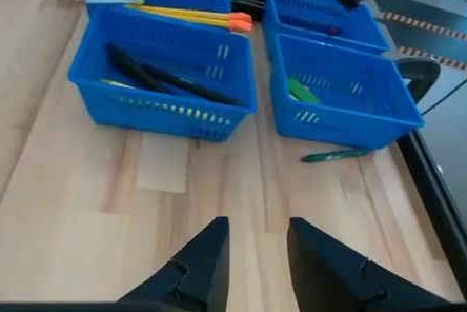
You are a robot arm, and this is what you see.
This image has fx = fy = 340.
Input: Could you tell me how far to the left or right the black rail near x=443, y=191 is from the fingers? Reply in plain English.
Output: Roughly 21.3 cm to the right for the black rail near x=443, y=191.
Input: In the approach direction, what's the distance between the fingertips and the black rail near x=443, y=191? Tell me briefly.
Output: About 22.9 cm.
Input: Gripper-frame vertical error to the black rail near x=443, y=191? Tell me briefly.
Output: It's 8.8 cm down in the gripper's frame.
